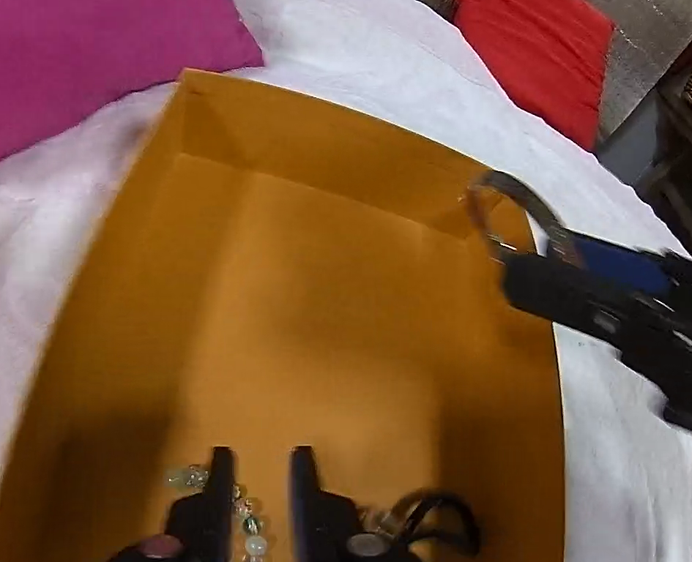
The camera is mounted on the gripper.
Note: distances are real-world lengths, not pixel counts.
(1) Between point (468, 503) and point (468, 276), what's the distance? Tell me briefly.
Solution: Straight line: 0.141 metres.
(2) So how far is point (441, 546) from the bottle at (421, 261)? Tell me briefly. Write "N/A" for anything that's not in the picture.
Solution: N/A
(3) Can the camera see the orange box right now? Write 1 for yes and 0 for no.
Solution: 1
